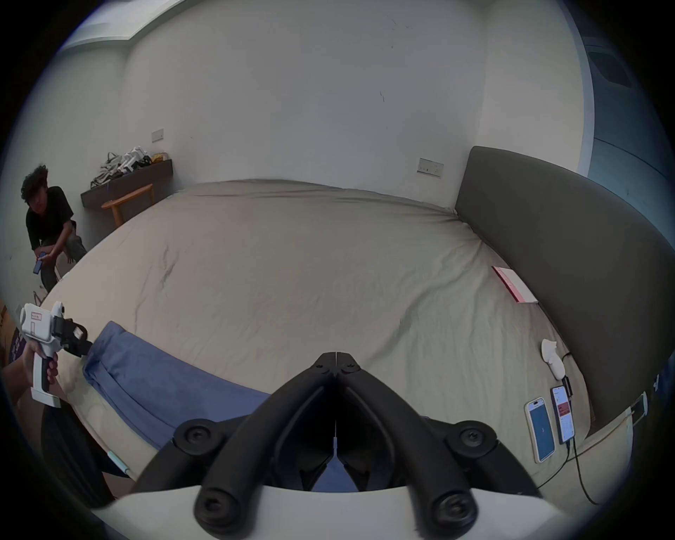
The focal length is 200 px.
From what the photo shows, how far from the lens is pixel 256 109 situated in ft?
3.124

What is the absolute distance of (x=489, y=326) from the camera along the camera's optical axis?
0.412m

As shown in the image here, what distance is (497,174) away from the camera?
74.5 centimetres

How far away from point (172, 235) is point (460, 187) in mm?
1636

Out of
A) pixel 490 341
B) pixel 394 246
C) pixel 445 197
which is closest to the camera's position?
pixel 490 341

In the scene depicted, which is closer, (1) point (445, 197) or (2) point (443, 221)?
(2) point (443, 221)

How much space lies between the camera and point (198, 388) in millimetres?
231

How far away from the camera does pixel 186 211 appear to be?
0.778 m

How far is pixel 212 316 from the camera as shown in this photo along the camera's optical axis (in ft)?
1.168

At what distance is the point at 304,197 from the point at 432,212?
75.4 cm

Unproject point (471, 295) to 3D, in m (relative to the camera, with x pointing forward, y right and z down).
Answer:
(0.502, 0.395, 0.076)

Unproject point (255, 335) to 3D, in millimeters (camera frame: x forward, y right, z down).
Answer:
(342, -154, 122)

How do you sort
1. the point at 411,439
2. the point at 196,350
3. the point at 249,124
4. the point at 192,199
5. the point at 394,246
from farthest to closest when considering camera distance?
the point at 249,124
the point at 192,199
the point at 394,246
the point at 196,350
the point at 411,439

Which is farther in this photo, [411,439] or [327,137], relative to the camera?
[327,137]

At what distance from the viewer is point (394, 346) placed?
1.176 ft

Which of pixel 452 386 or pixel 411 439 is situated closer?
pixel 411 439

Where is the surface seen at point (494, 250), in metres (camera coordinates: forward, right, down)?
(0.794, 0.786, -0.101)

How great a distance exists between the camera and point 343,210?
904 mm

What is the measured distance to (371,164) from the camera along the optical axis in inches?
45.36

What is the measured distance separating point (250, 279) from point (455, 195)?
139.7 cm

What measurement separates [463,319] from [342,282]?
1.064 ft

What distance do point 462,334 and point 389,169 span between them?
3.648 feet

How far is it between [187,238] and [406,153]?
1272 millimetres
